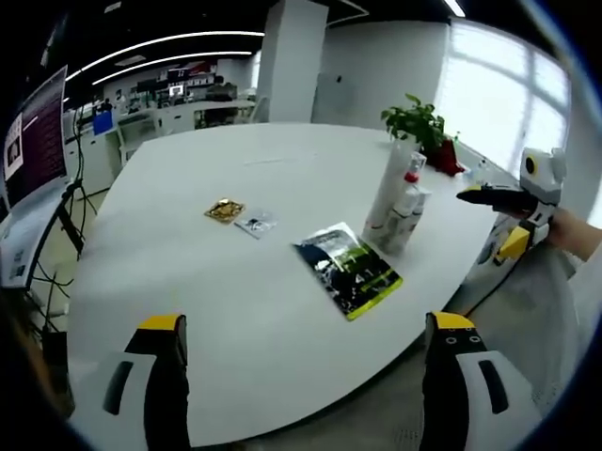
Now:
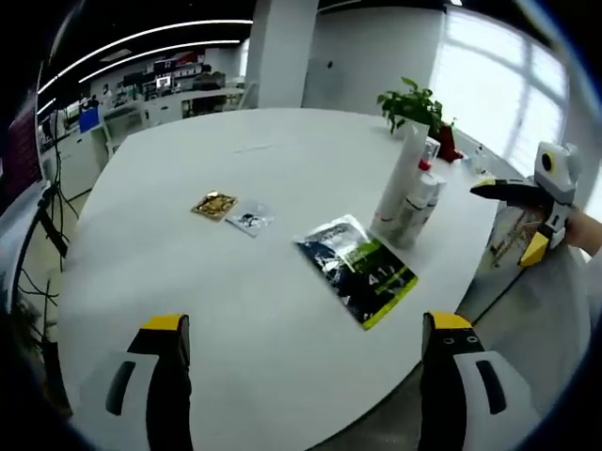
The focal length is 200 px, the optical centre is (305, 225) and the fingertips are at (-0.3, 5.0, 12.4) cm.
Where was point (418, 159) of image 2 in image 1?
[404, 172]
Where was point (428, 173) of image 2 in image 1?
[414, 185]
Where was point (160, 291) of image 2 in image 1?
[171, 281]
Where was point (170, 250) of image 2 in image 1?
[183, 247]
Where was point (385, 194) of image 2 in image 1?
[374, 204]
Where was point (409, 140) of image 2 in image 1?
[394, 155]
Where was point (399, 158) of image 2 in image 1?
[385, 171]
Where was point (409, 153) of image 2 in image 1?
[395, 167]
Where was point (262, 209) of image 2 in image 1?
[266, 216]
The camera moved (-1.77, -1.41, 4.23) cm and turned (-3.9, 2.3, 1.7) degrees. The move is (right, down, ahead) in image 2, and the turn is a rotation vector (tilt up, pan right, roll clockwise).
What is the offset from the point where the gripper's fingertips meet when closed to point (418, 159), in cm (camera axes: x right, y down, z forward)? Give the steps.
Same point in image 1: (404, 172)
Lens distortion: too large to triangulate
Depth by eye ~ 23.5 cm
Right of the camera ~ 15.6 cm
Down from the camera ~ -9.2 cm
Offset = (right, down, depth) - fingertips = (15.6, -9.2, 23.5) - (-0.3, 5.0, 12.4) = (15.9, -14.2, 11.1) cm
Between the fingers? no
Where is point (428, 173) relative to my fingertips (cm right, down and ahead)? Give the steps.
Same point in image 1: (414, 185)
Lens distortion: too large to triangulate
Depth by eye ~ 24.6 cm
Right of the camera ~ 18.0 cm
Down from the camera ~ -7.6 cm
Offset = (right, down, depth) - fingertips = (18.0, -7.6, 24.6) - (-0.3, 5.0, 12.4) = (18.3, -12.6, 12.2) cm
Between the fingers? no
